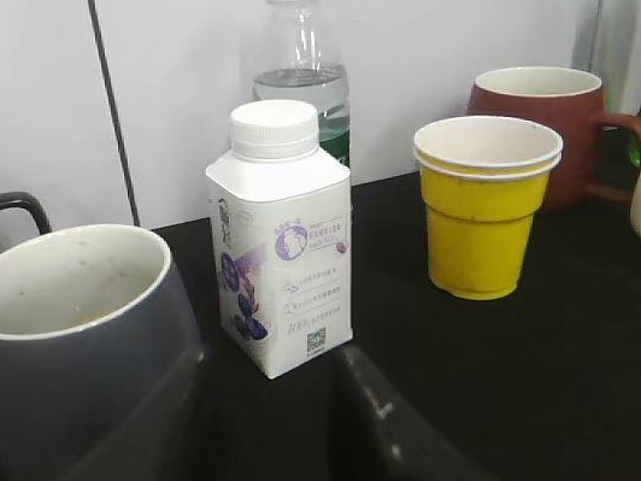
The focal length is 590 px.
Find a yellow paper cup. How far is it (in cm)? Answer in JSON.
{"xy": [478, 211], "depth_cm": 29.5}
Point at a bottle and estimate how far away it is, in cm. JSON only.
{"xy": [281, 201], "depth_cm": 24.7}
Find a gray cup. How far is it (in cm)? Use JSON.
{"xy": [66, 388], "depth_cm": 19.4}
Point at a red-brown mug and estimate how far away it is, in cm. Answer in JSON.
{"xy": [557, 97], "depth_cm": 36.8}
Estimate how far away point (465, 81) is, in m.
0.48
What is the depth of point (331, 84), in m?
0.34
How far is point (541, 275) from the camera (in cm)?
33.7
